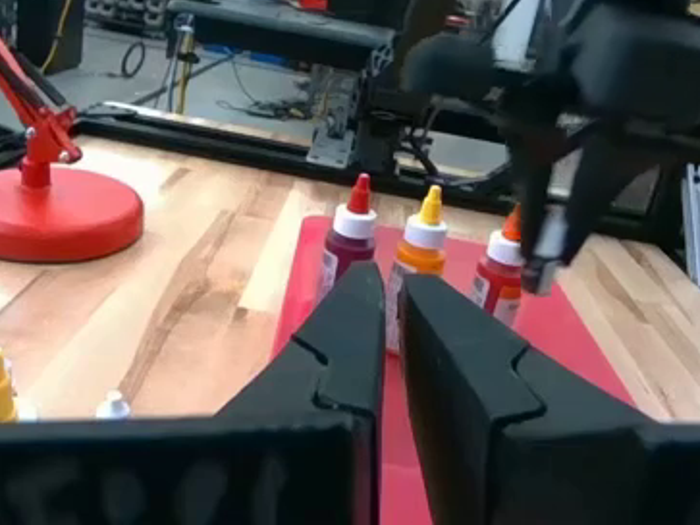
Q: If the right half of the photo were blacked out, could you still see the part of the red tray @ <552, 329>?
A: No.
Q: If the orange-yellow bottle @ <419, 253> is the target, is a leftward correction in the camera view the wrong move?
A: Yes.
